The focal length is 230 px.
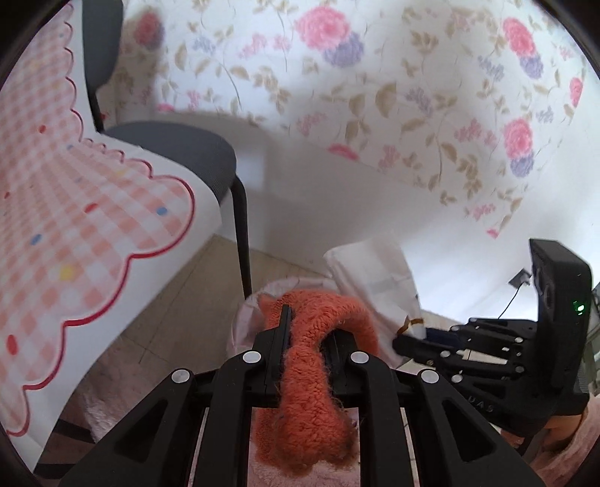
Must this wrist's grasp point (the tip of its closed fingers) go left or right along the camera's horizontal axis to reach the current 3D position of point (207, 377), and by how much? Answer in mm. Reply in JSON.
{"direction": "left", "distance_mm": 36}

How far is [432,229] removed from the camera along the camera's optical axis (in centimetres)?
54.9

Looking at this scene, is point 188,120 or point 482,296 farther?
point 482,296

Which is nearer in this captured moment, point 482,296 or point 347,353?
point 347,353

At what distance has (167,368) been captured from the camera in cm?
45.4

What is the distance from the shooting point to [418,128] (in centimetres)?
38.8

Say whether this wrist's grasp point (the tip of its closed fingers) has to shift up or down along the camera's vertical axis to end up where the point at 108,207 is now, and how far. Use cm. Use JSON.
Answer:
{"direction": "up", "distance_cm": 7.8}

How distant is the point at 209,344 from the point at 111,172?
18.92 inches

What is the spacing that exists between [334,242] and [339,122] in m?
0.343

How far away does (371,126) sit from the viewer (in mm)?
416

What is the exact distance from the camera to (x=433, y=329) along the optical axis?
0.162 meters

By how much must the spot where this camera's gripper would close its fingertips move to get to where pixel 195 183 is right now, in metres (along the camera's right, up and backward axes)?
(-0.102, 0.104, -0.069)

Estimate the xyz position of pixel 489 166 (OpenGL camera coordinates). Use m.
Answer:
(0.442, 0.211, -0.381)

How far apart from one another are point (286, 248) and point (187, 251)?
55.6cm

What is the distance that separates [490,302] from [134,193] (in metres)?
1.072

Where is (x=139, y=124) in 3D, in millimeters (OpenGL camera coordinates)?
(-271, 217, -267)

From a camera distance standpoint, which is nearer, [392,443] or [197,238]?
[392,443]

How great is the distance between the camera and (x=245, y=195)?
299mm

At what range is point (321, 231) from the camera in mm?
651

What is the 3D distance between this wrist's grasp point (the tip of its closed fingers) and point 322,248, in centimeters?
57.2

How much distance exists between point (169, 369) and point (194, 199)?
0.484 metres

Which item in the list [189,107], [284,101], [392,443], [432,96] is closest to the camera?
[392,443]

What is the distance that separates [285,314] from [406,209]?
52.6 centimetres

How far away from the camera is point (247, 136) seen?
0.493m

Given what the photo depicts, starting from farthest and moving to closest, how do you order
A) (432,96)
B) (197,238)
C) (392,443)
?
(432,96), (197,238), (392,443)

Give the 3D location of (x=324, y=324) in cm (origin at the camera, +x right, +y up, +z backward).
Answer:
(0.9, -2.9, -9.4)

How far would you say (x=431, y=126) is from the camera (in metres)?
0.376
